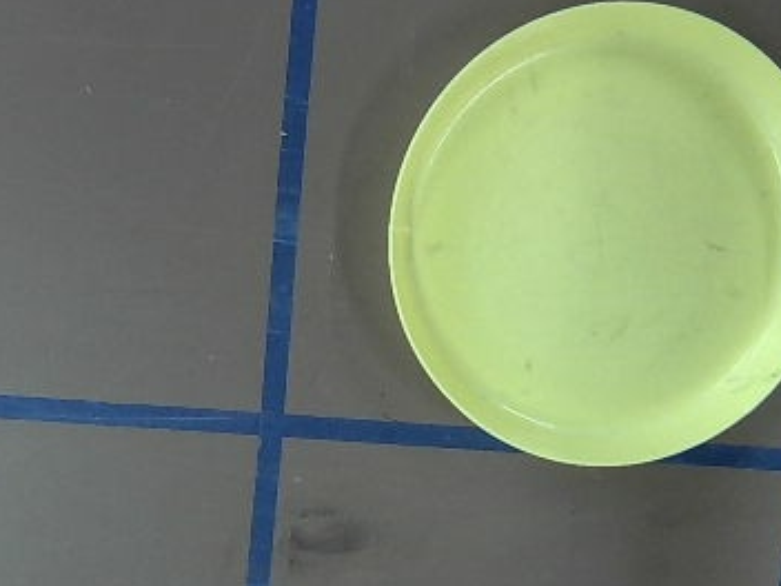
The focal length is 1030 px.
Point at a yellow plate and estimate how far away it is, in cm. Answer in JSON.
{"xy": [611, 243], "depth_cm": 42.7}
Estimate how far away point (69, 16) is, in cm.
40.3
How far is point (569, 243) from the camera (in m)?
0.426
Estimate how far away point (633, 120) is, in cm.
42.0
